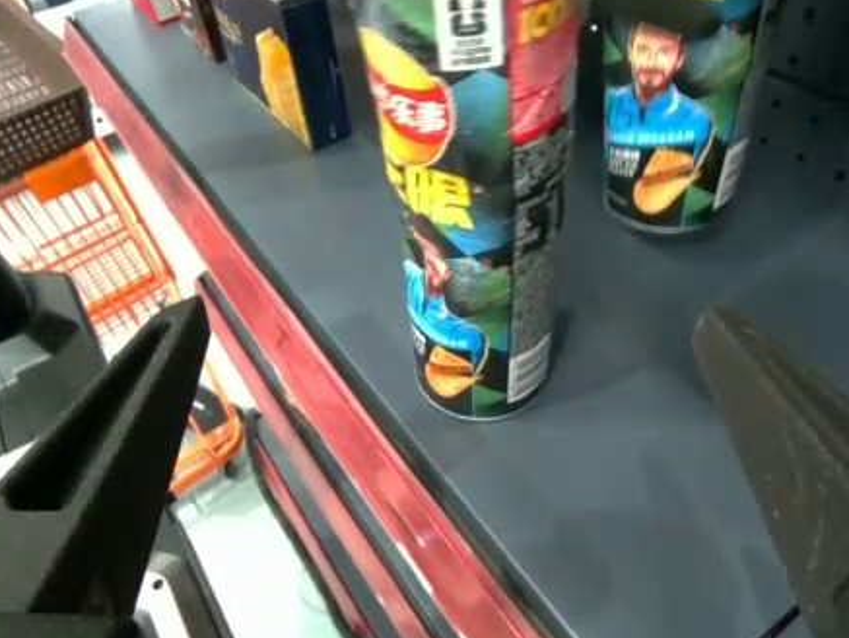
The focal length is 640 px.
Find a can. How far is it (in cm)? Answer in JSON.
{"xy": [682, 67], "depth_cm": 29.5}
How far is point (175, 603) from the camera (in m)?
0.386
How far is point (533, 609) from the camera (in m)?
0.249
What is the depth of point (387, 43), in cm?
16.4
